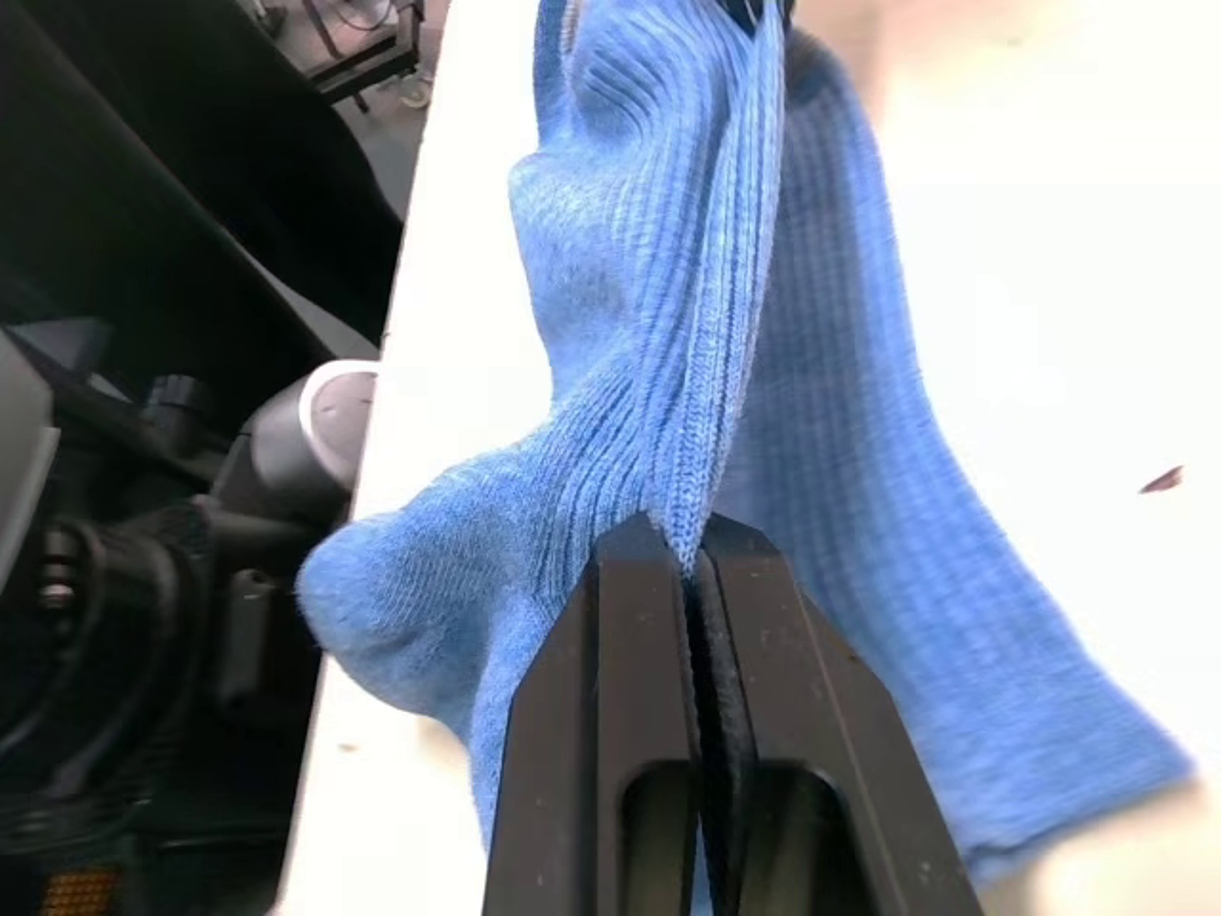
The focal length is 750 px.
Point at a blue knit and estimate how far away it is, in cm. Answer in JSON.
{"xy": [689, 256], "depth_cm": 11.3}
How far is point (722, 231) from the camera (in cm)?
10.8
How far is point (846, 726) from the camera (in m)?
0.06
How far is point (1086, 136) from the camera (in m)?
0.15
